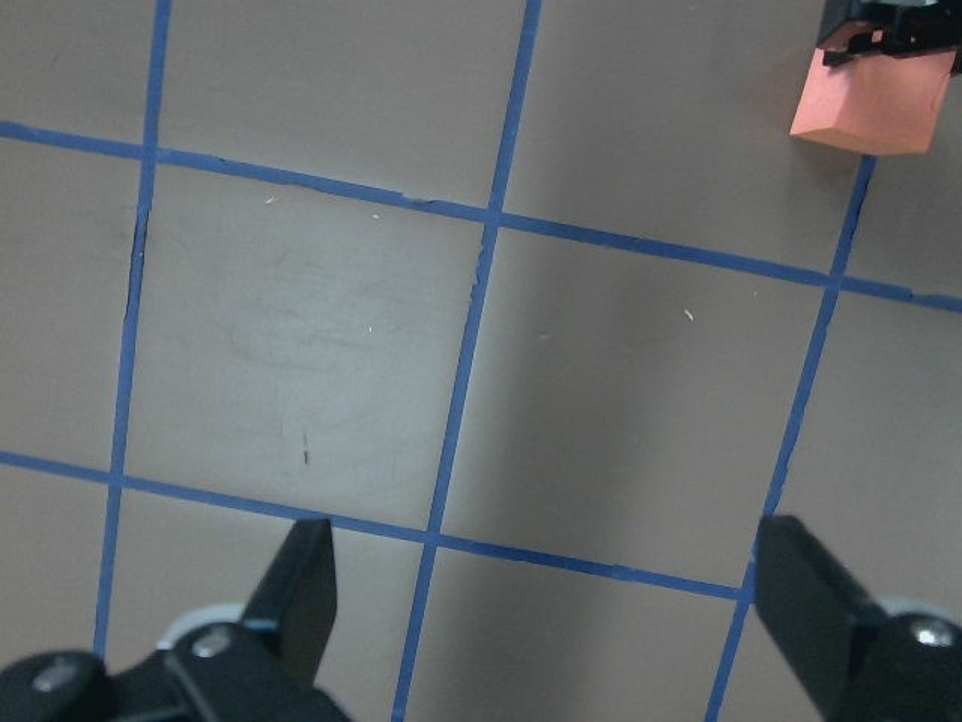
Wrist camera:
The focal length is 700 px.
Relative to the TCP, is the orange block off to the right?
yes
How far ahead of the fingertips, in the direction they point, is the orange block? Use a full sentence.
Moving straight along its axis, the tool tip reaches the level of the orange block after 0.285m.
